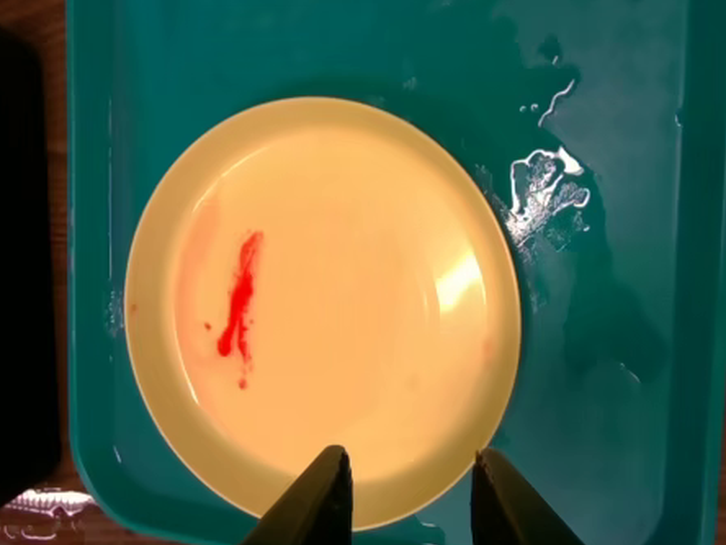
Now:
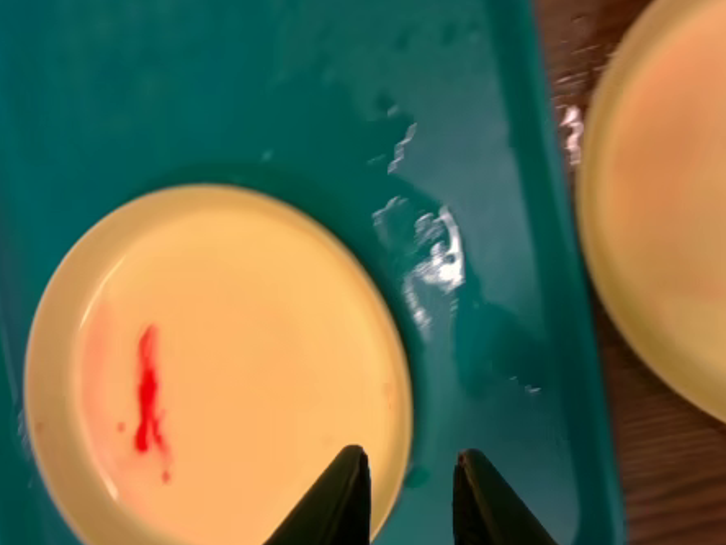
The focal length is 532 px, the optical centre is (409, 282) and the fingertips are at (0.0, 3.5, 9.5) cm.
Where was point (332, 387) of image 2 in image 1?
[430, 330]
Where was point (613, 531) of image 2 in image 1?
[698, 542]
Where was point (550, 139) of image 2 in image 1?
out of view
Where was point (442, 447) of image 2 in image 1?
[530, 415]
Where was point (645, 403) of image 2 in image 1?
out of view
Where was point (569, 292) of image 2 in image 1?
[712, 290]
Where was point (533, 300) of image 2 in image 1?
[667, 289]
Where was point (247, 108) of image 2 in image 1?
[402, 28]
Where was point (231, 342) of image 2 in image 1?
[334, 266]
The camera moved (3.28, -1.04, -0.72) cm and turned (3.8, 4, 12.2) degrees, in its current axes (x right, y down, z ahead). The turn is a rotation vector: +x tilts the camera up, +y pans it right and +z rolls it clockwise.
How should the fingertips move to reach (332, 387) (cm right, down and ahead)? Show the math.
In image 1: (430, 330)
Lens distortion: small
Corrected for the turn = (430, 330) rotated by (-3.8, -4, -12.2) degrees = (407, 364)
Disparity in x = 407 - 332 = 75 px
Pixels from centre = 407 - 409 = -2 px
Depth = (focal length * move right - pixels from centre * move ahead) / disparity = (532 * 3.28 - (-2) * (-0.72)) / 75 = (1744.96 - 1.44) / 75 = 1743.52 / 75 = 23.2 cm
Right of the camera = (x - centre x) * depth / focal length = (332 - 409) * 23.2 / 532 = -3.4 cm
Down from the camera = (y - centre y) * depth / focal length = (387 - 282) * 23.2 / 532 = 4.6 cm
Offset = (right, down, depth) - fingertips = (-3.4, 4.6, 23.2) - (0.0, 3.5, 9.5) = (-3.4, 1.1, 13.7) cm
If I closed now, would that point be between the fingertips? no
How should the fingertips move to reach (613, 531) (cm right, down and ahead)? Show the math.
In image 1: (698, 542)
Lens distortion: small
Corrected for the turn = (698, 542) rotated by (-3.8, -4, -12.2) degrees = (711, 512)
Disparity in x = 711 - 613 = 98 px
Pixels from centre = 711 - 409 = 302 px
Depth = (focal length * move right - pixels from centre * move ahead) / disparity = (532 * 3.28 - 302 * (-0.72)) / 98 = (1744.96 - (-217.44)) / 98 = 1962.4 / 98 = 20.0 cm
Right of the camera = (x - centre x) * depth / focal length = (613 - 409) * 20.0 / 532 = 7.7 cm
Down from the camera = (y - centre y) * depth / focal length = (531 - 282) * 20.0 / 532 = 9.4 cm
Offset = (right, down, depth) - fingertips = (7.7, 9.4, 20.0) - (0.0, 3.5, 9.5) = (7.7, 5.9, 10.5) cm
If I closed now, would that point be between the fingertips? no
